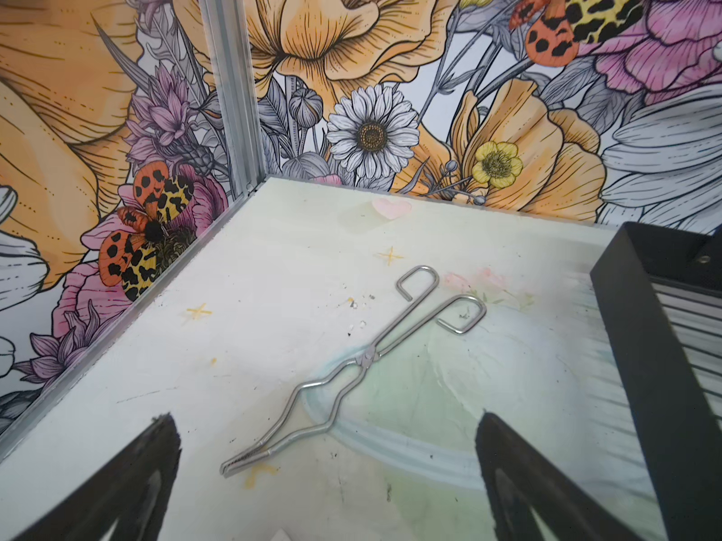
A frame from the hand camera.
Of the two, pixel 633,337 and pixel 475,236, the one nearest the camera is pixel 633,337.
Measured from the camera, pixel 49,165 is 0.212 m away.
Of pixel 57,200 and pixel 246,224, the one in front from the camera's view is pixel 57,200.
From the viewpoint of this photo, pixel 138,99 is 0.277 m away.
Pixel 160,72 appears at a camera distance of 0.296 m.
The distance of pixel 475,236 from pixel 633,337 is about 0.170 m.
